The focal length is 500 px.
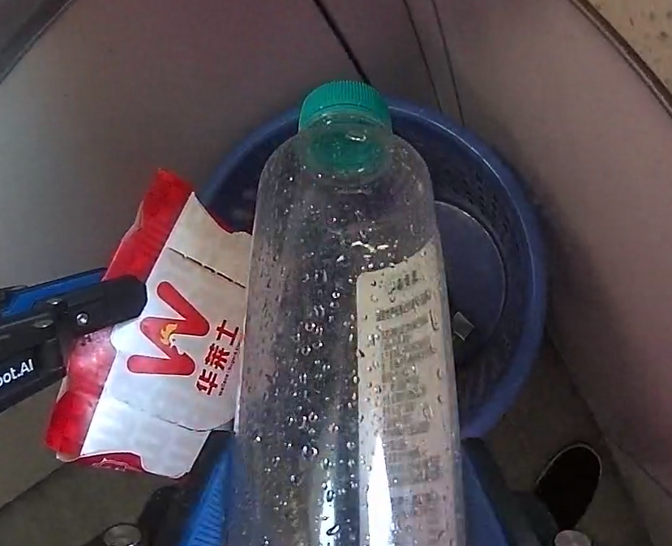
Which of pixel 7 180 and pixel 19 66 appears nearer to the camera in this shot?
pixel 19 66

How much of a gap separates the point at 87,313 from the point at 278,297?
64 millimetres

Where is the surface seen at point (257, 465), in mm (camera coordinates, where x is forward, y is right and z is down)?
(101, -17, 41)

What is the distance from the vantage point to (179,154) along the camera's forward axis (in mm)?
322

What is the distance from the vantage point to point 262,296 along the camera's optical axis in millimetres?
121

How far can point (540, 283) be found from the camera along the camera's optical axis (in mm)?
321

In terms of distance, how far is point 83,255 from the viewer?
356 millimetres

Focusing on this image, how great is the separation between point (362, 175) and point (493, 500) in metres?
0.09

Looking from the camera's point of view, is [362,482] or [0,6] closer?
[362,482]

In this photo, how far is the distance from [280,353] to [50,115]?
20.7 centimetres

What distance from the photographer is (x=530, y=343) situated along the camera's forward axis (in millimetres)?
321

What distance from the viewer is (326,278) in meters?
0.12

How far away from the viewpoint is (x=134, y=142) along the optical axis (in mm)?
287

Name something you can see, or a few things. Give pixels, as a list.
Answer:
- basket (515,269)
- clear plastic bottle (350,423)

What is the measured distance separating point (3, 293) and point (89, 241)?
189 mm

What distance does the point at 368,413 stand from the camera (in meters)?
0.10

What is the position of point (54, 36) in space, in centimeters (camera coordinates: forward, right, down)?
(18.7, -13.0, -11.3)

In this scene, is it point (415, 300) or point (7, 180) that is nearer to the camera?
point (415, 300)
